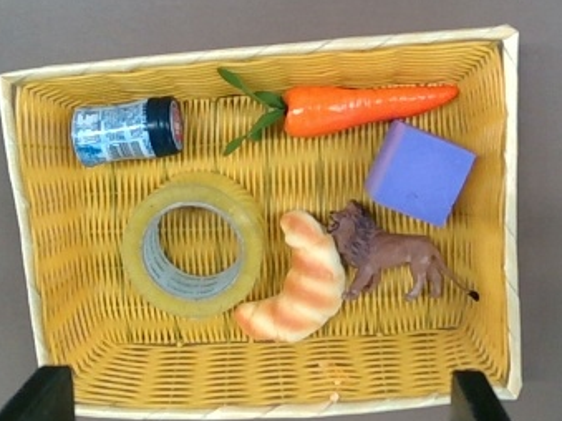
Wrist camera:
**Question:** Would a sideways shift to the camera's right take the gripper away from or toward the tape?
**Answer:** Away from.

**Question:** Would a small leftward shift of the gripper, as seen by the wrist camera, take it away from or toward the tape?
**Answer:** Toward.

